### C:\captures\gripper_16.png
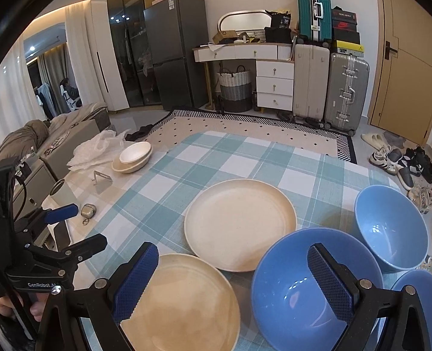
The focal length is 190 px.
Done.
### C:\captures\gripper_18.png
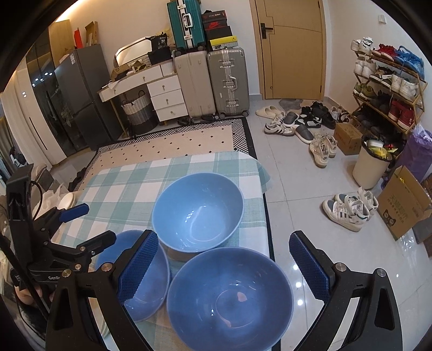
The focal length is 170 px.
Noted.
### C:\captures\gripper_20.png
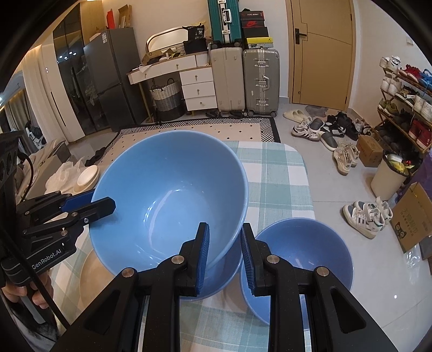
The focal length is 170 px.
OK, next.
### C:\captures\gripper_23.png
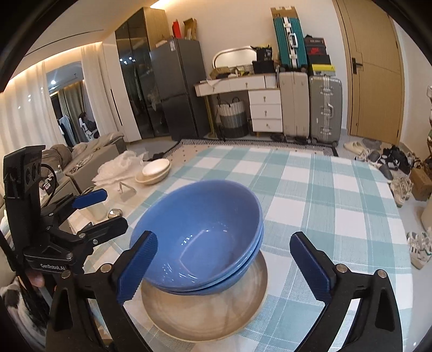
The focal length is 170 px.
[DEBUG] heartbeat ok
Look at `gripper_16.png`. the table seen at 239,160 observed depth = 55.3cm
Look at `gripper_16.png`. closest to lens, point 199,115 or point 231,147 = Point 231,147
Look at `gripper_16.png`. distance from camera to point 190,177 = 52.5cm
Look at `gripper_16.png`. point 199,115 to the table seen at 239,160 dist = 182.4cm
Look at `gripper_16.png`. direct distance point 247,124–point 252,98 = 50.5cm
